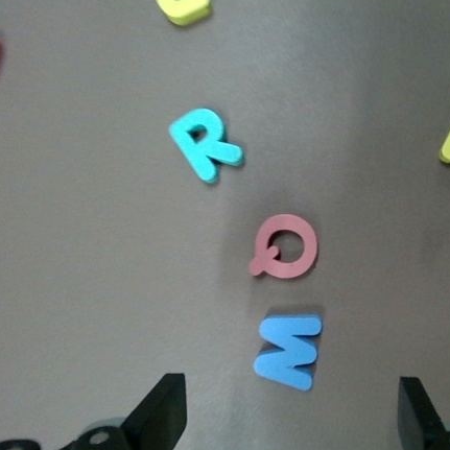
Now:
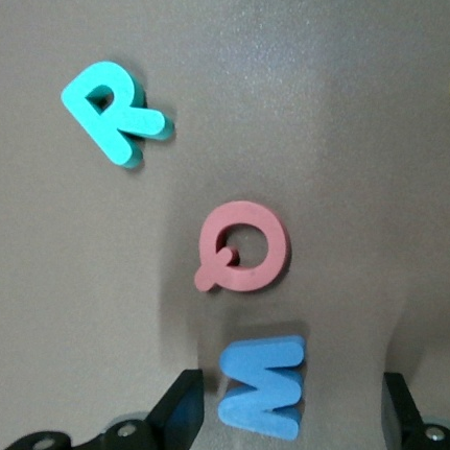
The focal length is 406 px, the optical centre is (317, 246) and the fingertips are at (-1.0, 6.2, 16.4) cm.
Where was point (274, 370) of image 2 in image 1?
[298, 337]
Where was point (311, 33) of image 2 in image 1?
[347, 105]
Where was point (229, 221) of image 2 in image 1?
[278, 228]
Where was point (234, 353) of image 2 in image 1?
[270, 323]
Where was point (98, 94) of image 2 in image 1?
[195, 130]
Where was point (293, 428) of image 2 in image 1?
[308, 381]
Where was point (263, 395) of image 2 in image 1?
[288, 355]
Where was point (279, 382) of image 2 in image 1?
[301, 346]
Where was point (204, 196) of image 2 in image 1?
[260, 208]
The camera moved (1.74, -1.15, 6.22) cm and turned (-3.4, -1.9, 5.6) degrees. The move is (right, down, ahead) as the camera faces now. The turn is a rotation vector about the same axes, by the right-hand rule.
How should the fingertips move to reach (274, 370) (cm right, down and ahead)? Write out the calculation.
Match in image 1: (298, 337)
Lens distortion: small
Without the rotation = (298, 337) rotated by (3.4, 1.9, -5.6) degrees = (319, 313)
Shift in y = 313 - 370 = -57 px
Pixels from centre = 313 - 246 = 67 px
Depth = (focal length · move down - pixels from centre · move ahead) / shift = (406 · (-1.15) - 67 · 6.22) / (-57) = (-466.9 - 416.74) / (-57) = -883.64 / (-57) = 15.5 cm
Right of the camera = (x - centre x) · depth / focal length = (274 - 317) · 15.5 / 406 = -1.6 cm
Down from the camera = (y - centre y) · depth / focal length = (370 - 246) · 15.5 / 406 = 4.7 cm
From the fingertips = (right, down, depth) - fingertips = (-1.6, 4.7, 15.5) - (-1.0, 6.2, 16.4) = (-0.6, -1.5, -0.9) cm
Between the fingers? maybe
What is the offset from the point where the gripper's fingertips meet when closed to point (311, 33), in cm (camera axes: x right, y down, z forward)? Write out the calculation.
Match in image 1: (347, 105)
Lens distortion: small
Without the rotation = (347, 105) rotated by (3.4, 1.9, -5.6) degrees = (346, 74)
Shift in y = 74 - 33 = 41 px
Pixels from centre = 74 - 246 = -172 px
Depth = (focal length · move down - pixels from centre · move ahead) / shift = (406 · (-1.15) - (-172) · 6.22) / 41 = (-466.9 - (-1069.84)) / 41 = 602.94 / 41 = 14.7 cm
Right of the camera = (x - centre x) · depth / focal length = (311 - 317) · 14.7 / 406 = -0.2 cm
Down from the camera = (y - centre y) · depth / focal length = (33 - 246) · 14.7 / 406 = -7.7 cm
From the fingertips = (right, down, depth) - fingertips = (-0.2, -7.7, 14.7) - (-1.0, 6.2, 16.4) = (0.8, -13.9, -1.7) cm
Between the fingers? no
